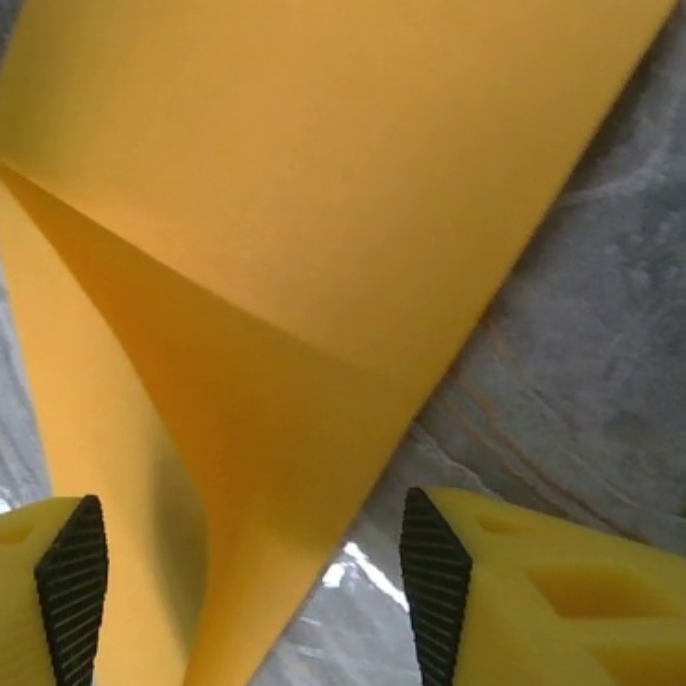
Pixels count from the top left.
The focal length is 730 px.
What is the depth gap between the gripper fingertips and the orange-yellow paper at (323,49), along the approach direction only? 4.0 cm.
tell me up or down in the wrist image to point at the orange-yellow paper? Up.
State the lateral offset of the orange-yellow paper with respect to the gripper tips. 1.1 cm to the right.
